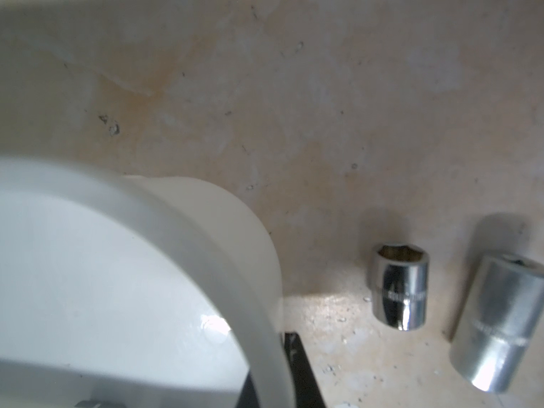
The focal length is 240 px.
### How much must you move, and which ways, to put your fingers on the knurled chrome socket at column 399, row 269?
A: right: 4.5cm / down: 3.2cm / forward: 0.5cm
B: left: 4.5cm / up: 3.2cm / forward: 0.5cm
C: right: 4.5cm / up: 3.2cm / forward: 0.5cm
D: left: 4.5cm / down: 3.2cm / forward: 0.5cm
C

